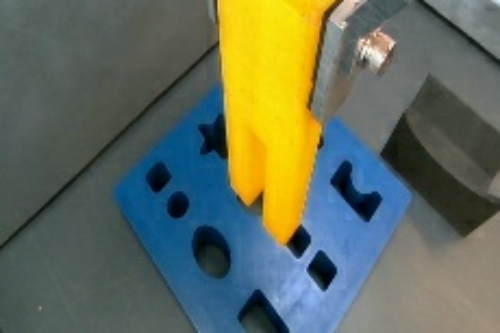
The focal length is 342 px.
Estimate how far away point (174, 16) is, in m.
0.46
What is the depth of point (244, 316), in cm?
34.9
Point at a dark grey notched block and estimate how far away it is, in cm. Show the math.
Location: (453, 155)
Endpoints: (417, 191), (486, 122)
Span in pixels = √((486 − 417)² + (191 − 122)²) = 98 px
Physical span ≈ 11.4 cm
Depth = focal length × physical span / span in pixels = 342 × 11.4 / 98 = 39.8 cm
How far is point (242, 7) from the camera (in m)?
0.14
